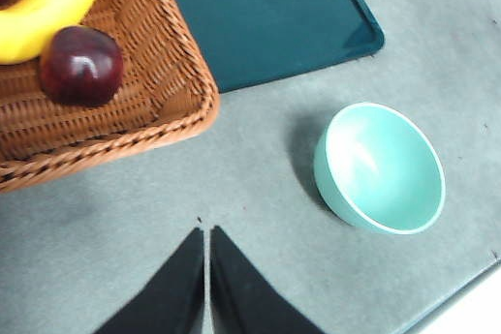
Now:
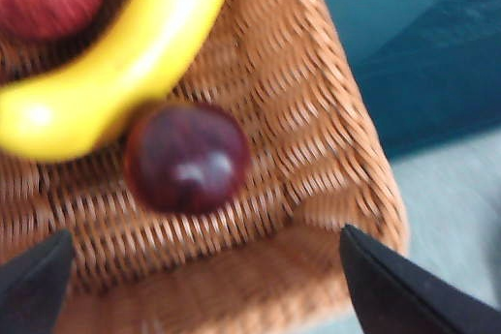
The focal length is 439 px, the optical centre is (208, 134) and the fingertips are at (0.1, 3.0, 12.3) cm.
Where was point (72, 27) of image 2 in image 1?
out of view
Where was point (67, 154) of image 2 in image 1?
[2, 59]
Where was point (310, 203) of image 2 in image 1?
[166, 103]
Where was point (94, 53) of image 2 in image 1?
[19, 3]
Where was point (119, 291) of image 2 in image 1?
[39, 155]
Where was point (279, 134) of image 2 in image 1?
[145, 66]
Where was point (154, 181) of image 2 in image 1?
[62, 66]
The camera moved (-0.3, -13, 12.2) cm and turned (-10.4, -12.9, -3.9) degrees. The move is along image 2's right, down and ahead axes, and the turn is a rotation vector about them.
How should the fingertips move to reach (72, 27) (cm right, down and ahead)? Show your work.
Match in image 1: out of view, so can't triangulate
Estimated depth ≈ 22.0 cm
Right of the camera = (x − centre x) × depth ÷ focal length = (72 − 208) × 22.0 ÷ 439 = -6.8 cm
Down from the camera = (y − centre y) × depth ÷ focal length = (27 − 134) × 22.0 ÷ 439 = -5.4 cm
From the fingertips = (right, down, depth) − fingertips = (-6.8, -5.4, 22.0) − (0.1, 3.0, 12.3) = (-6.9, -8.4, 9.7) cm
Would the fingertips close on that exact spot? no
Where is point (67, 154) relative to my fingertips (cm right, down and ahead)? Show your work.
Match in image 1: (2, 59)
Lens distortion: small
Without the rotation = (2, 59) rotated by (10.4, 12.9, 3.9) degrees = (114, -28)
Disparity in y = -28 − 154 = -182 px
Pixels from centre = -28 − 134 = -162 px
Depth = (focal length × move down − pixels from centre × move ahead) ÷ disparity = (439 × (-13) − (-162) × 12.2) ÷ (-182) = (-5707 − (-1976.4)) ÷ (-182) = -3730.6 ÷ (-182) = 20.5 cm
Right of the camera = (x − centre x) × depth ÷ focal length = (67 − 208) × 20.5 ÷ 439 = -6.6 cm
Down from the camera = (y − centre y) × depth ÷ focal length = (154 − 134) × 20.5 ÷ 439 = 0.9 cm
From the fingertips = (right, down, depth) − fingertips = (-6.6, 0.9, 20.5) − (0.1, 3.0, 12.3) = (-6.7, -2.1, 8.2) cm
Would the fingertips close on that exact spot? no
